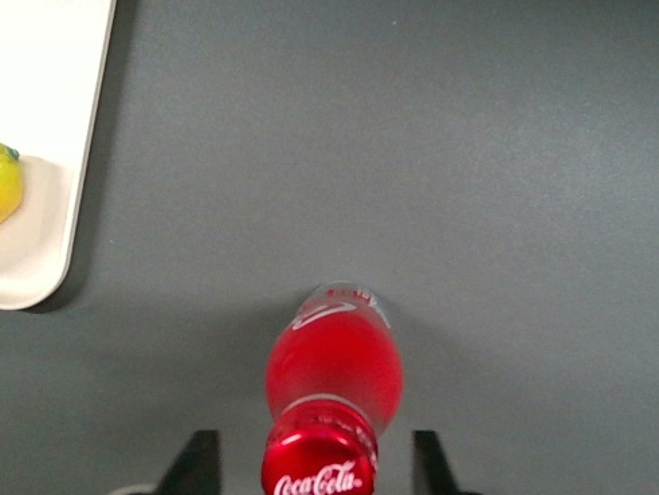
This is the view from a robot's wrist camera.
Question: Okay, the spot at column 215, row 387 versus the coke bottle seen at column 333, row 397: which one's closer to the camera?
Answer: The coke bottle seen at column 333, row 397

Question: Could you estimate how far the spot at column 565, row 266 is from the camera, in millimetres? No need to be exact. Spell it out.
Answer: Two hundred ninety-three millimetres

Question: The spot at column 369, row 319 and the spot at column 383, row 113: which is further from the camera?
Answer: The spot at column 383, row 113

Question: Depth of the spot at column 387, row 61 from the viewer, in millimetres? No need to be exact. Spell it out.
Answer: Two hundred ninety-two millimetres

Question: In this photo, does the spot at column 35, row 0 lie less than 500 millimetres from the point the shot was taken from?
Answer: Yes

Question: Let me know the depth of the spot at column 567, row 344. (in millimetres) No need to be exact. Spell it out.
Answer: Two hundred ninety-five millimetres

